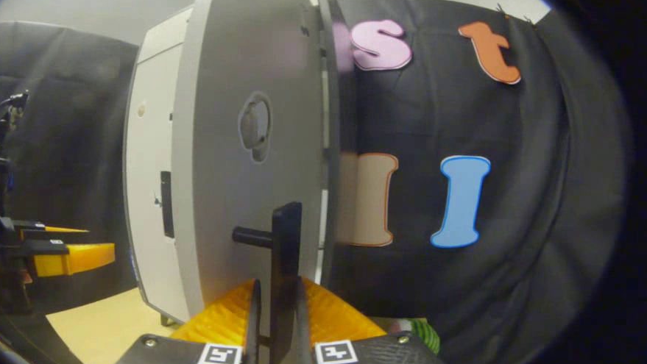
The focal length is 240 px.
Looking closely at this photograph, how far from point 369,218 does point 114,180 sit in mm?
786

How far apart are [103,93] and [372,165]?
0.916 meters

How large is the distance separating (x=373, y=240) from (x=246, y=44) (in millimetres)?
527

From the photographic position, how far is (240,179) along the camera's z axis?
0.129 metres

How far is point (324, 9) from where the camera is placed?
24.3cm

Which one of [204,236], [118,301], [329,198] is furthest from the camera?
[118,301]

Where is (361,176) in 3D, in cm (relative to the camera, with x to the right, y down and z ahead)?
(8.6, -1.5, 52.8)

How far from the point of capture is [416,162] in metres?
0.498

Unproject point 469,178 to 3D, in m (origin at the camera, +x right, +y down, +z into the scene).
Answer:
(0.333, -0.010, 0.454)

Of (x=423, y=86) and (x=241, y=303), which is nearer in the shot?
(x=241, y=303)

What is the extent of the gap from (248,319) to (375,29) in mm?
710

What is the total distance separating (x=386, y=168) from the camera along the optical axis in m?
0.515

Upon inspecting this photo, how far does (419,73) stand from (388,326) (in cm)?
74.3

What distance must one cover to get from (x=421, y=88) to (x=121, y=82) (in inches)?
38.53

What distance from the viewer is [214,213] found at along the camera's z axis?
0.110 meters

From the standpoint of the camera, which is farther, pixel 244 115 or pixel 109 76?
pixel 109 76

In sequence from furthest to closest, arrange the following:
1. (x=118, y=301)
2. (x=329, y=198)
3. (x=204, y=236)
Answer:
(x=118, y=301) → (x=329, y=198) → (x=204, y=236)

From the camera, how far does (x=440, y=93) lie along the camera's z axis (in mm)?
462

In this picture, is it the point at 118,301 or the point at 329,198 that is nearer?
the point at 329,198

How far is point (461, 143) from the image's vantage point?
1.494 ft

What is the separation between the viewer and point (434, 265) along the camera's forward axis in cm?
50.7

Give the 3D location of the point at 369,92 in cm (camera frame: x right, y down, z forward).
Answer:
(11.8, -24.0, 51.7)

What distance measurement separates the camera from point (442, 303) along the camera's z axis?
504mm
